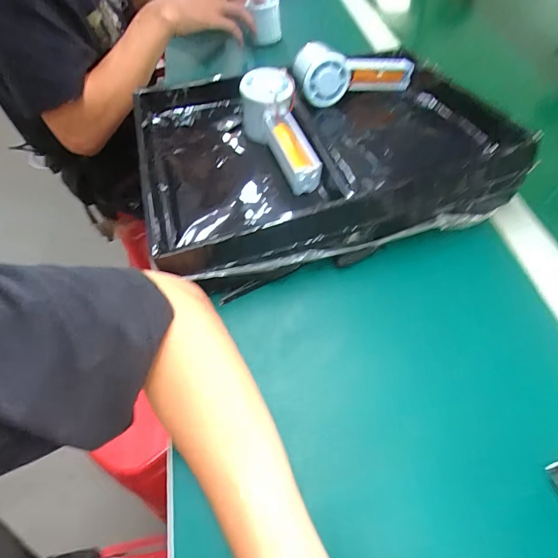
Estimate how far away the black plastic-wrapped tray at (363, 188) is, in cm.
44.3
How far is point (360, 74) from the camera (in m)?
0.477
